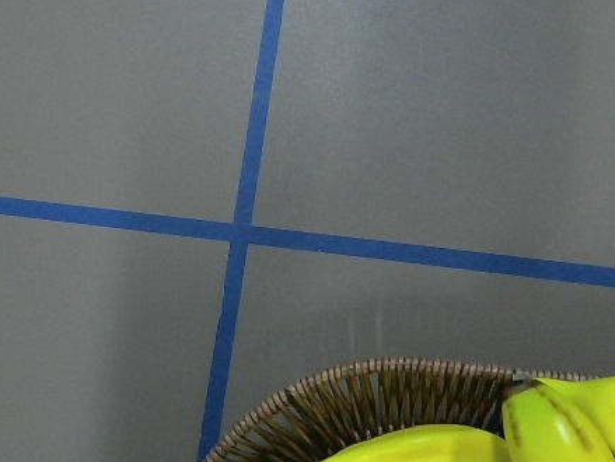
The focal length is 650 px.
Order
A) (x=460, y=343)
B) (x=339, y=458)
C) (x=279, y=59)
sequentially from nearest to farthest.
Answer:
1. (x=339, y=458)
2. (x=460, y=343)
3. (x=279, y=59)

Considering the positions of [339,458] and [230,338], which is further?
[230,338]

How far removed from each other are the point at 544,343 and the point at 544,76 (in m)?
0.144

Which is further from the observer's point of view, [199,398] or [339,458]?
[199,398]

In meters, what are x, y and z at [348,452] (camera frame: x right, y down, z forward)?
(0.018, 0.097, 0.284)

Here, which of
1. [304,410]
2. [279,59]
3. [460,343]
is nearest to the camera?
[304,410]

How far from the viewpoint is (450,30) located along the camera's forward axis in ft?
1.182

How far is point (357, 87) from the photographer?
360 mm

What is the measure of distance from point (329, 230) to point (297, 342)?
0.063 metres

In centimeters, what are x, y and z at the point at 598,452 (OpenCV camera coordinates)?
(10.5, 8.0, 23.7)

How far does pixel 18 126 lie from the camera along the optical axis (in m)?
0.369

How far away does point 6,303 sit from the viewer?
358 mm

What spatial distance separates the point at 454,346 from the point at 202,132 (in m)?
0.180

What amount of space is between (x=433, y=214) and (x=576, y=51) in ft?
0.394

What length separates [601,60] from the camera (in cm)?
35.4

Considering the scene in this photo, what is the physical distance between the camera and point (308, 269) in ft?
1.149

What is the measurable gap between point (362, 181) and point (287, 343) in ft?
0.317

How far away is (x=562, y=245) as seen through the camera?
34.4 centimetres

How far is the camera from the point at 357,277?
348 millimetres

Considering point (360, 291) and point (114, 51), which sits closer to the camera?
point (360, 291)

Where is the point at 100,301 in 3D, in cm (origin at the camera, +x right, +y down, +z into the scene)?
(-11.4, 3.9, 35.5)

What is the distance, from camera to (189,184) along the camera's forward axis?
35.9 cm

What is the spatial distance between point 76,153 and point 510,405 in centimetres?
26.3
